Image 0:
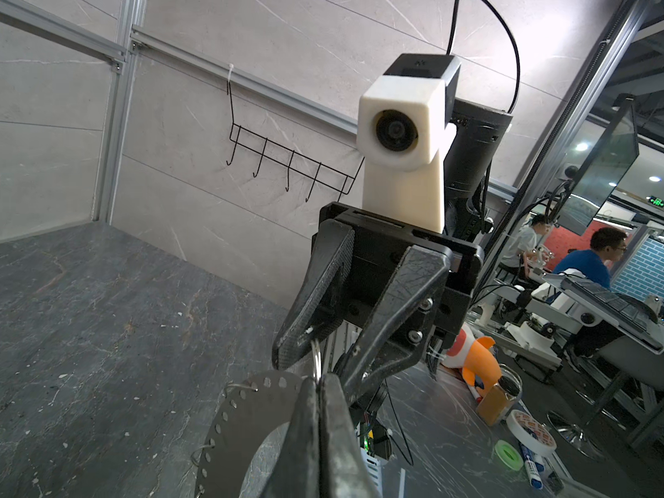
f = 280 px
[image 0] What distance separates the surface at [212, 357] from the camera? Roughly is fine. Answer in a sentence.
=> The surface at [212, 357] lies at roughly 0.53 m from the camera.
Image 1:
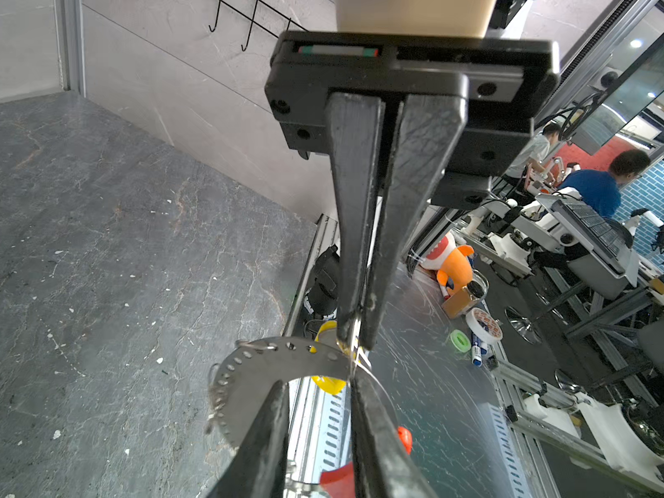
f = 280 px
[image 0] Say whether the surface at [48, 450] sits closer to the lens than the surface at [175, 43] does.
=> Yes
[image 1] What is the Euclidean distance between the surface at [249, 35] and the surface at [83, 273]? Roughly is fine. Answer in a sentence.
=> Going straight from the surface at [249, 35] to the surface at [83, 273] covers 0.55 m.
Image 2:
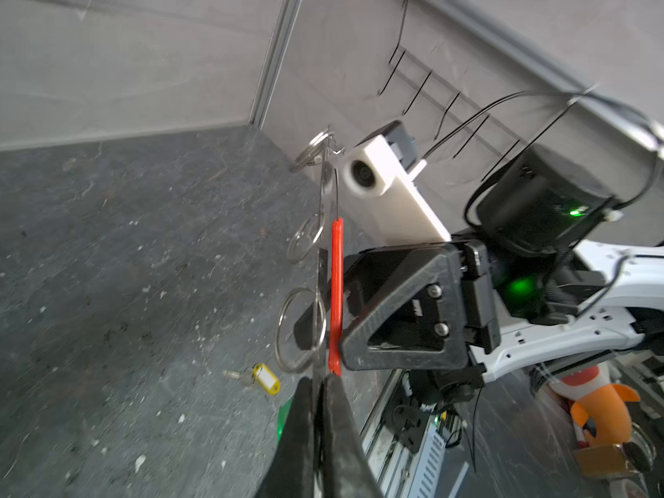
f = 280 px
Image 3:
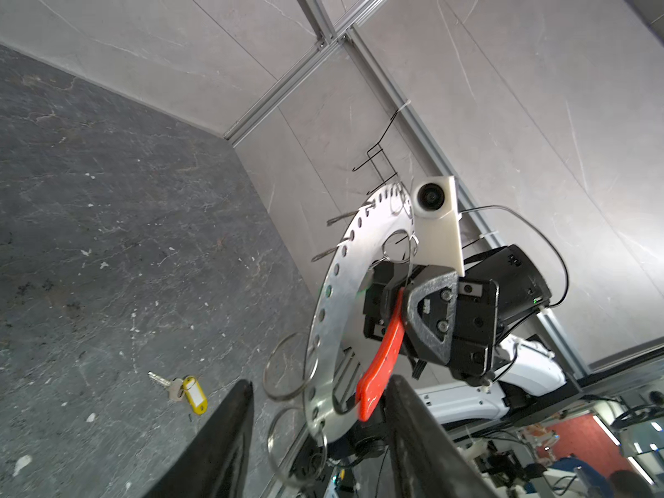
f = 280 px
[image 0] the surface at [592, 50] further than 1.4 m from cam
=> No
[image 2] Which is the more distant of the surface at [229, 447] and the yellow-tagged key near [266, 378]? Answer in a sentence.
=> Of the surface at [229, 447] and the yellow-tagged key near [266, 378], the more remote from the camera is the yellow-tagged key near [266, 378].
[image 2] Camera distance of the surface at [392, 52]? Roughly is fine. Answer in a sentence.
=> Seen from the camera, the surface at [392, 52] lies at a depth of 0.63 m.
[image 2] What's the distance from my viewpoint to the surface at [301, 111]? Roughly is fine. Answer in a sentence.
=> Relative to the camera, the surface at [301, 111] sits at a depth of 0.82 m.
